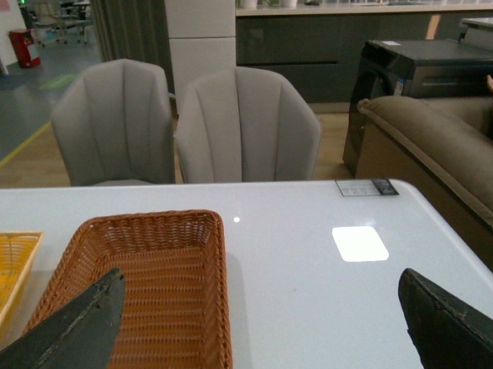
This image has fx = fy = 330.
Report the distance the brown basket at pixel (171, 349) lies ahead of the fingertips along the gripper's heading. 19.7 centimeters
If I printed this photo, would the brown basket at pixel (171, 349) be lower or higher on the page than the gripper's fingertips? lower
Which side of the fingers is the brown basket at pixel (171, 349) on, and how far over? left by 8.9 centimeters
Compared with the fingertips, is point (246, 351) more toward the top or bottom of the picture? bottom
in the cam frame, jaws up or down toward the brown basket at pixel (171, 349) down
